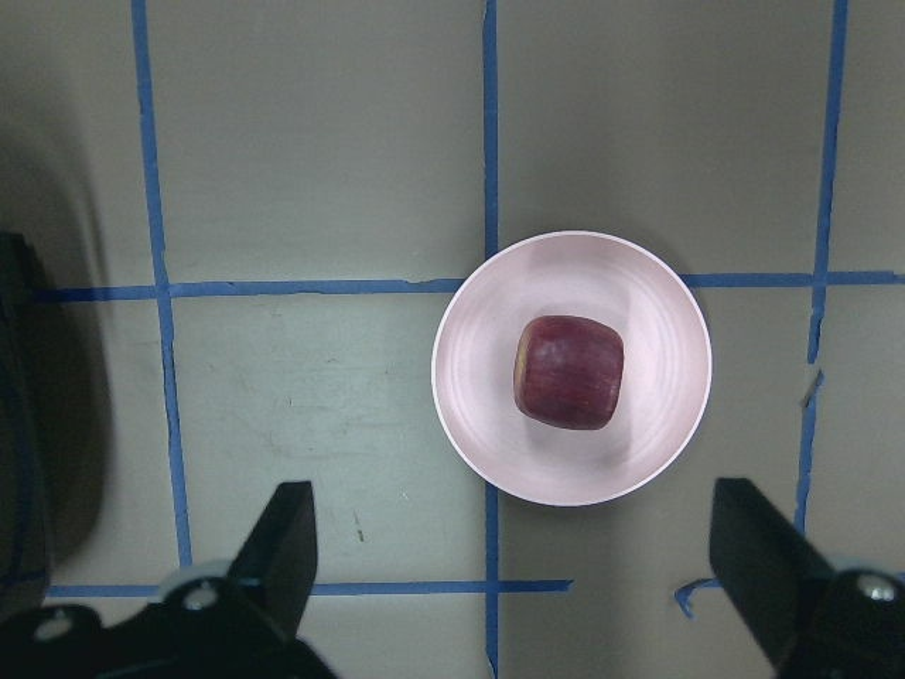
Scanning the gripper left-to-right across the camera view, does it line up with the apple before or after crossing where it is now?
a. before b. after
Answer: b
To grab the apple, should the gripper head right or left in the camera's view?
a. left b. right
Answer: b
